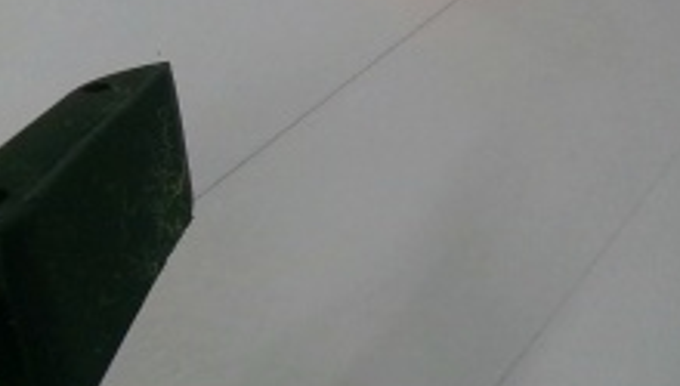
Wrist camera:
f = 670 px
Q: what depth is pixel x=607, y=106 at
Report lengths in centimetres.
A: ~20.5 cm
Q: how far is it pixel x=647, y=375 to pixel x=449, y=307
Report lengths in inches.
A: ~2.0 in
